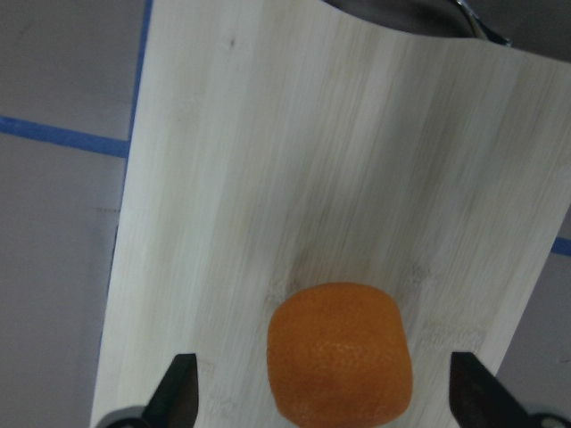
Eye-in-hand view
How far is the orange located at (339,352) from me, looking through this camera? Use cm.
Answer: 18.1 centimetres
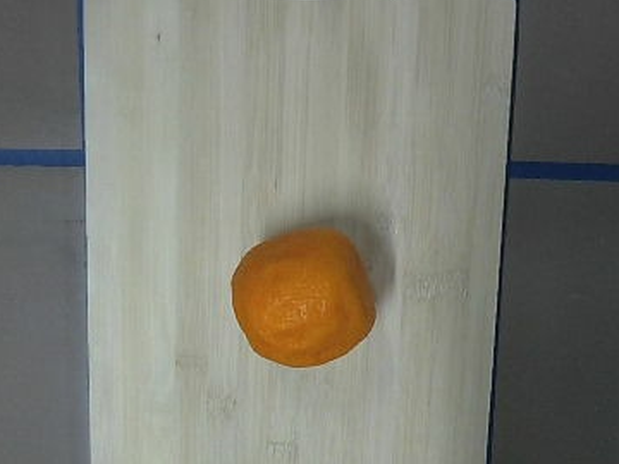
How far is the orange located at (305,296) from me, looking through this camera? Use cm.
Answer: 40.3 centimetres
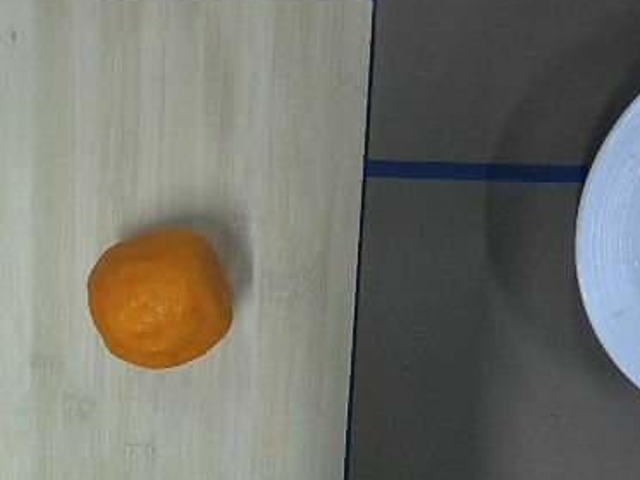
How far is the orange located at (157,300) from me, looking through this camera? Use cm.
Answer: 39.5 centimetres
